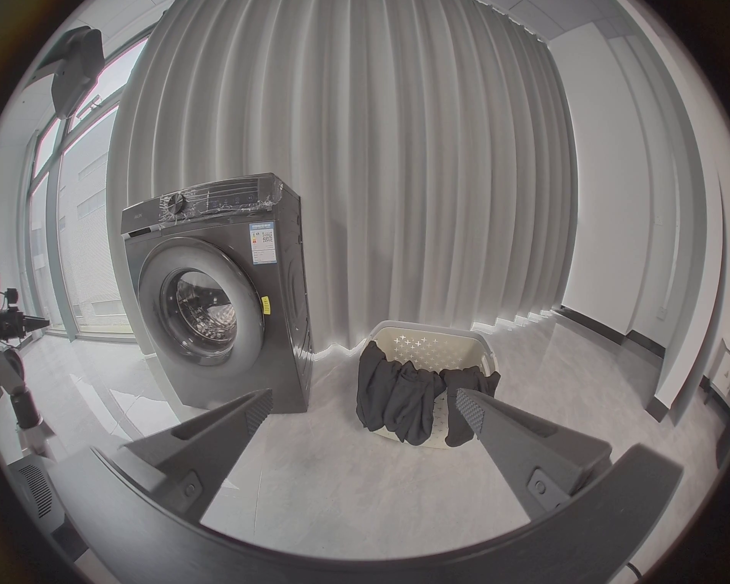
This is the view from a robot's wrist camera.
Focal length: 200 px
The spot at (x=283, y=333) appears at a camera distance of 570 mm.
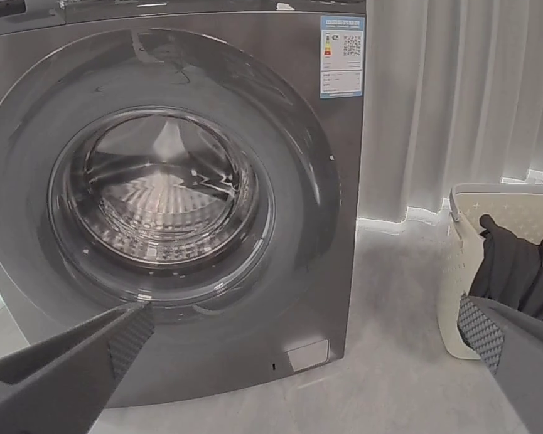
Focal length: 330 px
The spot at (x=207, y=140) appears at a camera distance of 437 mm.
